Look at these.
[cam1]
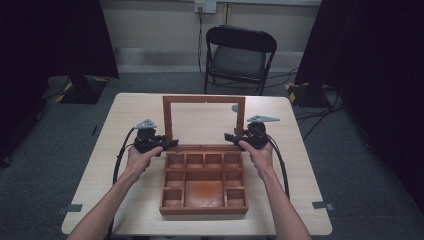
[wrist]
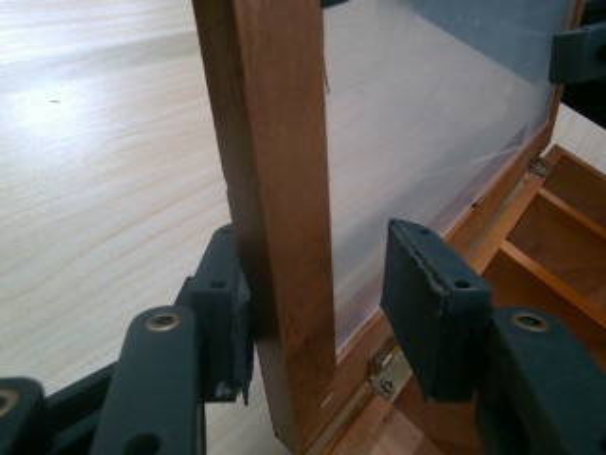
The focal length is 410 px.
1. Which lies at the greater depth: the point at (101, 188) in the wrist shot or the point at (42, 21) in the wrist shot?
point at (42, 21) in the wrist shot
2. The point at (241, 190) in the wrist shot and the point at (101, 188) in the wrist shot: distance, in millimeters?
162
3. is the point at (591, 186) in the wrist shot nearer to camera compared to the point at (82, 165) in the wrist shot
no
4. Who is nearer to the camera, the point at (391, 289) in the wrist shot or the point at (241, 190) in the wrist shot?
point at (241, 190) in the wrist shot
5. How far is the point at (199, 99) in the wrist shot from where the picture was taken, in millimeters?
273
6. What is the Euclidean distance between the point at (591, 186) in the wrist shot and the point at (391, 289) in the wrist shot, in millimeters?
231
